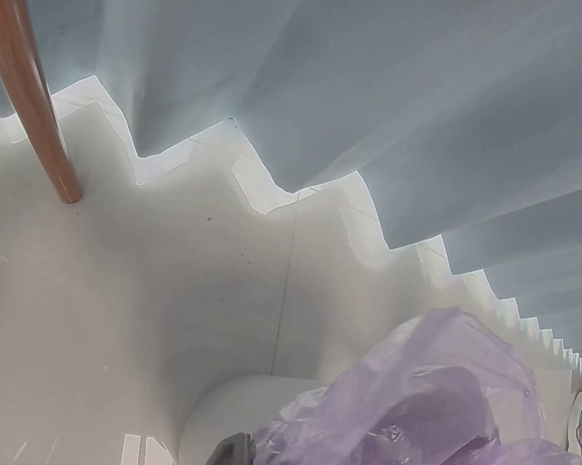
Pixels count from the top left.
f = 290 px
The camera sees the spot at (60, 203) at a depth of 302 millimetres.
The estimated distance from the spot at (479, 210) to the spot at (44, 329) is 551 millimetres.
The straight-line distance between the spot at (32, 166) and the spot at (210, 24) is 288 millimetres.
Depth comparison of the spot at (32, 166) and the spot at (210, 24): the farther is the spot at (32, 166).
In this image, the depth of the spot at (479, 210) is roughly 361 millimetres.
Looking at the spot at (215, 230) and the spot at (44, 329), what sits nearer the lens is the spot at (44, 329).
The distance from the camera to the spot at (145, 437) comes out to 251 millimetres.
Between the spot at (145, 437) and the spot at (60, 203), the distance is 307 millimetres.
